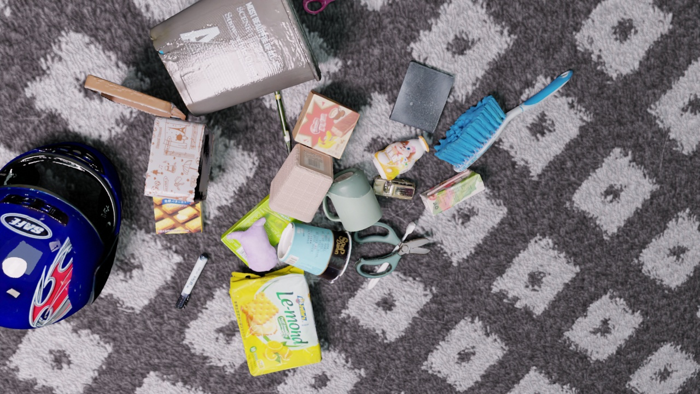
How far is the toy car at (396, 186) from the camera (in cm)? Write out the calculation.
Opposite edges: (372, 184), (415, 191)
Physical span ≈ 8.8 cm
Span in the image = √((415 - 372)² + (191 - 184)²) = 44 px
Focal length ≈ 500 px
Depth = focal length × physical span / span in the image = 500 × 8.8 / 44 = 100.0 cm
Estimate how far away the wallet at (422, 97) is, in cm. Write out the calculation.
Opposite edges: (433, 68), (411, 126)
Physical span ≈ 12.2 cm
Span in the image = √((433 - 411)² + (126 - 68)²) = 62 px
Depth = focal length × physical span / span in the image = 500 × 12.2 / 62 = 98.4 cm
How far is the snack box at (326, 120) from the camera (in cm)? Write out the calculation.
Opposite edges: (300, 113), (351, 135)
Physical span ≈ 10.4 cm
Span in the image = √((351 - 300)² + (135 - 113)²) = 56 px
Depth = focal length × physical span / span in the image = 500 × 10.4 / 56 = 92.9 cm
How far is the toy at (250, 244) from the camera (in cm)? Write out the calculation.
Opposite edges: (248, 228), (268, 270)
Physical span ≈ 9.3 cm
Span in the image = √((268 - 248)² + (270 - 228)²) = 47 px
Depth = focal length × physical span / span in the image = 500 × 9.3 / 47 = 98.9 cm
